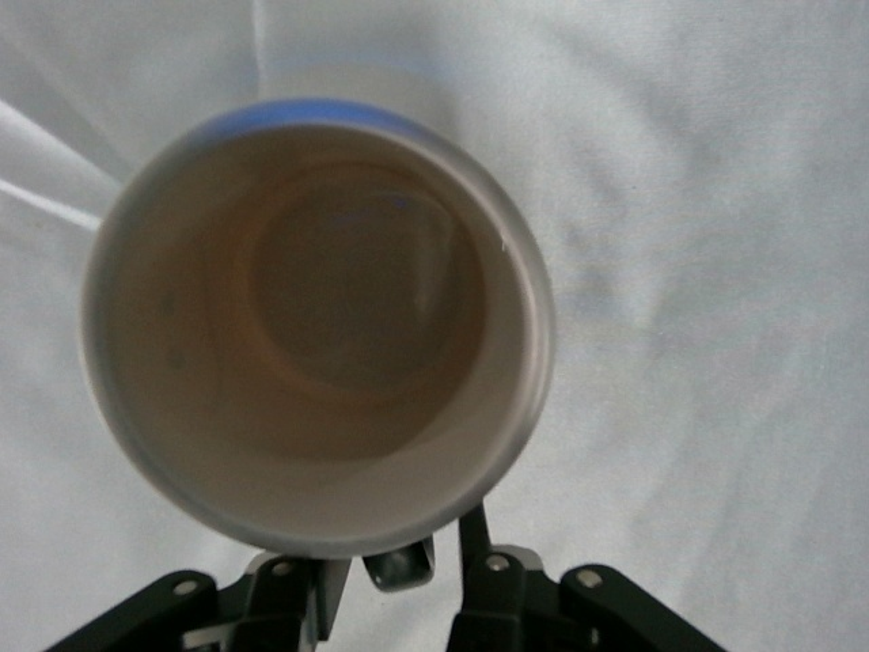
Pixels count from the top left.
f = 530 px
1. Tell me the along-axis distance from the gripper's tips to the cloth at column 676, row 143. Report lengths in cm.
2.2 cm
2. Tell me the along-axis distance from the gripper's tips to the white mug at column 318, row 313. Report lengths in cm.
1.8 cm
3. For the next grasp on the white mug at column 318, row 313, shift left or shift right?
left
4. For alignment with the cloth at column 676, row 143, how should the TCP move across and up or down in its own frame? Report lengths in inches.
3.5 in right, then 4.7 in up
